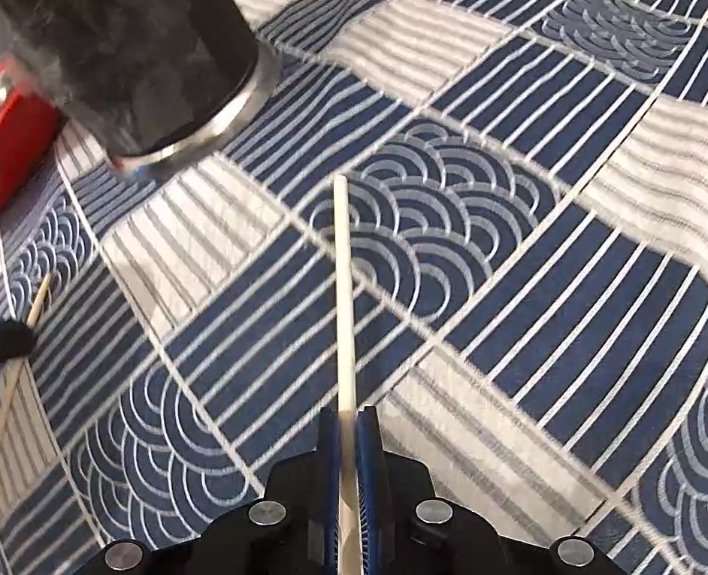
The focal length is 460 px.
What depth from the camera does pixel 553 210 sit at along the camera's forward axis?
149 mm

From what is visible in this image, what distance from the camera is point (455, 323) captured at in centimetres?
14.3

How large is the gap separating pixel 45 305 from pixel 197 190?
108 millimetres

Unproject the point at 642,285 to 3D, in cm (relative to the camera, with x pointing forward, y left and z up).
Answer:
(12.8, -9.3, 0.2)

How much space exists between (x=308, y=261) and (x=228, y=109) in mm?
98

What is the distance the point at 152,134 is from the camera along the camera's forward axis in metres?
0.196

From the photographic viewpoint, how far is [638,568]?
0.309ft

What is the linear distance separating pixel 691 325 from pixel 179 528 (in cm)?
18.5

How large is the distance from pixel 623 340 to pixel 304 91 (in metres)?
0.177

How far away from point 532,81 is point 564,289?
0.099m

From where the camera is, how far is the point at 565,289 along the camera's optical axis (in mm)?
136

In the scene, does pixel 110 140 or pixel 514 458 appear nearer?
pixel 514 458

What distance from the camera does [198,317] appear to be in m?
0.173

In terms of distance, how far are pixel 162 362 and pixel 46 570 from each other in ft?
0.385

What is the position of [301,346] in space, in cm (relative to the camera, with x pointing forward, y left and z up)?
(15.5, 1.8, -2.0)

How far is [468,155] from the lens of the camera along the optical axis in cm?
16.9

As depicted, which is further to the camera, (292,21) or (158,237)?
(292,21)

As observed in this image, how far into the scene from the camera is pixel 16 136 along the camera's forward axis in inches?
9.20

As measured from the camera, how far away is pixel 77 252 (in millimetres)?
214

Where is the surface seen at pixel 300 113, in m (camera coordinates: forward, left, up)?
(0.204, 0.024, 0.082)

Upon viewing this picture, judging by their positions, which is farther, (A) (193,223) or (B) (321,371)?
(A) (193,223)

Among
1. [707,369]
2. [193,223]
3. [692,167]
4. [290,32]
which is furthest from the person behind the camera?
[290,32]

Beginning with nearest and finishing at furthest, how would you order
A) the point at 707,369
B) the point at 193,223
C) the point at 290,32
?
the point at 707,369
the point at 193,223
the point at 290,32
